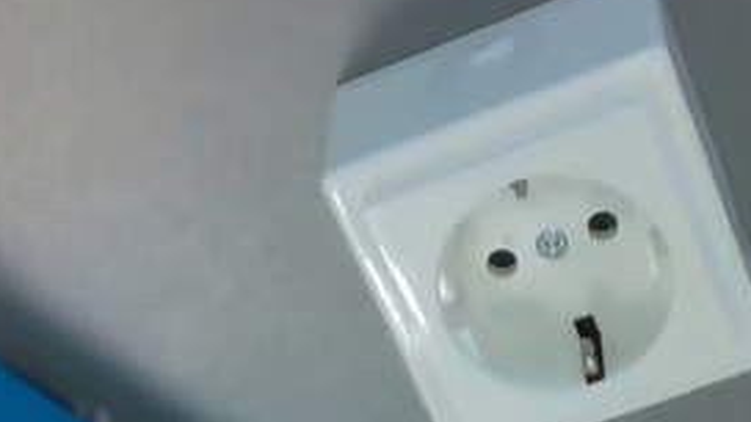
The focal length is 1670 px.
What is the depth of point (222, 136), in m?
0.316
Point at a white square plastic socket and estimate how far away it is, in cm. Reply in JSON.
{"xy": [523, 177], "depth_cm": 26.7}
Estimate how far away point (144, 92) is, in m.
0.312
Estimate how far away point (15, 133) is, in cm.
31.5
